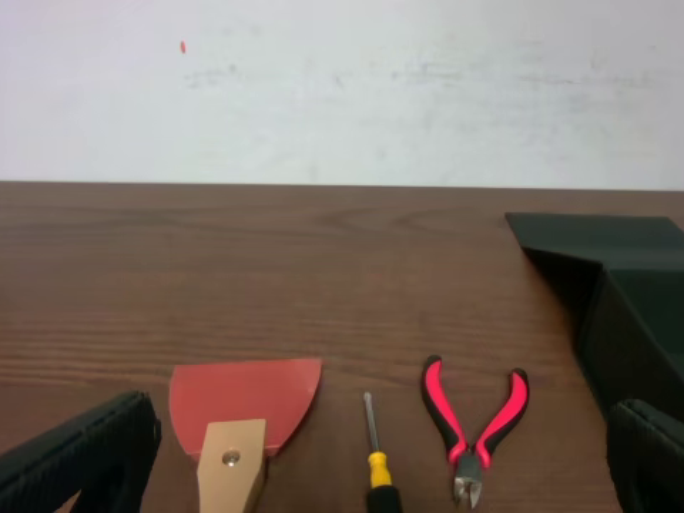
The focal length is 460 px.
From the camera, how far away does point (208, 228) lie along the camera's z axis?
21.13 inches

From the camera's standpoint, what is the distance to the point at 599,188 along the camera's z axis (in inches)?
24.56

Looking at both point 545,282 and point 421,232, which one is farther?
point 421,232

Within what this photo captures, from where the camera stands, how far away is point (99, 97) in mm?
636

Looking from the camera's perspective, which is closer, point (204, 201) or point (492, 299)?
point (492, 299)

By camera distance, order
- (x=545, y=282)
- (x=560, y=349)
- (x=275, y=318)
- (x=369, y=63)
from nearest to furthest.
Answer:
(x=560, y=349) < (x=275, y=318) < (x=545, y=282) < (x=369, y=63)

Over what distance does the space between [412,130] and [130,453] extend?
0.589 metres

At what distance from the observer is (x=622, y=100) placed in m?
0.582

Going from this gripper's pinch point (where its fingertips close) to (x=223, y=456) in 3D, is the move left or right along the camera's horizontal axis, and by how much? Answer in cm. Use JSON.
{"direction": "left", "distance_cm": 7.4}

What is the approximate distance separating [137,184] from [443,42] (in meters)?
0.450

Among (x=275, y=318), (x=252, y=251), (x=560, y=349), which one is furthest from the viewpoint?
(x=252, y=251)

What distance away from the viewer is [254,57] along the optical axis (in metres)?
0.602

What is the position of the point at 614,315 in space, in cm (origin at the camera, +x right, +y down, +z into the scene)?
(18.1, 3.9, 28.9)

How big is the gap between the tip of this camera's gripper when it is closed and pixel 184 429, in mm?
225

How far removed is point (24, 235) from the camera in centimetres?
53.2

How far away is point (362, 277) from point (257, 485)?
0.225 m

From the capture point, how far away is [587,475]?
25.7cm

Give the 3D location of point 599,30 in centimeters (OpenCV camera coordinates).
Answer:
(32.4, -28.5, 55.1)

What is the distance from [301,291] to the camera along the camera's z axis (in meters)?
0.425

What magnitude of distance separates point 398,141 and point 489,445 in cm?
45.3

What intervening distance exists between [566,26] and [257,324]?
518 mm

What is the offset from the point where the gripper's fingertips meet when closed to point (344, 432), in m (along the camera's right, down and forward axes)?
(-0.006, 0.077, 0.196)

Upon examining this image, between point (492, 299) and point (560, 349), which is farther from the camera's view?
point (492, 299)

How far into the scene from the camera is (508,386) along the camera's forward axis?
0.317m

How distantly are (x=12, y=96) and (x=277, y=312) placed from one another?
0.514m

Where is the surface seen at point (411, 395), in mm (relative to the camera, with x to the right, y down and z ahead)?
(48, 96, 315)

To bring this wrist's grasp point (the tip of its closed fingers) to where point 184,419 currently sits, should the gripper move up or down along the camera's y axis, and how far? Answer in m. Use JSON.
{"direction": "down", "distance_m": 0.065}
